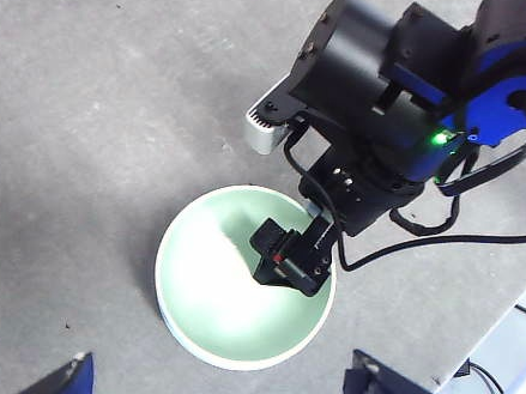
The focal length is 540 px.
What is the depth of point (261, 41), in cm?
58.9
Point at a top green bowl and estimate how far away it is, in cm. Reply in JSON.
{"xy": [212, 291], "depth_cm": 47.7}
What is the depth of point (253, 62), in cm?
57.7
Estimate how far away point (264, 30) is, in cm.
59.3
